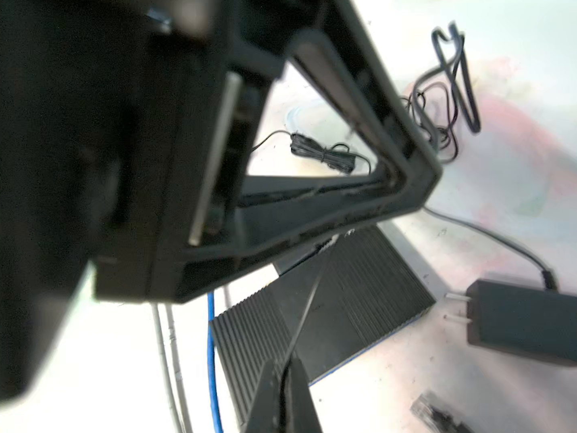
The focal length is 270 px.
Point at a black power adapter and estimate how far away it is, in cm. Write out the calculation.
Position in the image: (529, 323)
Edges: (524, 356), (535, 288)
Apparent span = √((535 - 524)² + (356 - 288)²) = 69 px
Physical span ≈ 3.7 cm
Distance = focal length × physical span / apparent span = 270 × 3.7 / 69 = 14.5 cm
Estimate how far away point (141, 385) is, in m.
0.221
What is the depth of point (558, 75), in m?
0.246
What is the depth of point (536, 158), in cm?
21.8
